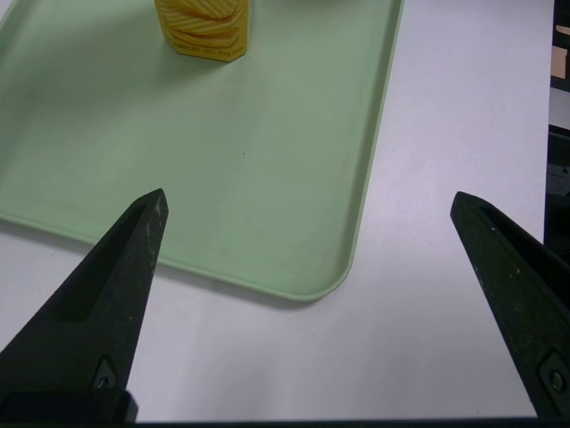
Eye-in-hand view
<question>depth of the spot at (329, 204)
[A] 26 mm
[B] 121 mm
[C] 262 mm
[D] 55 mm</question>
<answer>[C]</answer>
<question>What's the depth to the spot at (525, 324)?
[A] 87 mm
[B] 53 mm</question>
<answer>[A]</answer>
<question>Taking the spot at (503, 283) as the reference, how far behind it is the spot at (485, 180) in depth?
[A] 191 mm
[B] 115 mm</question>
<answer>[A]</answer>
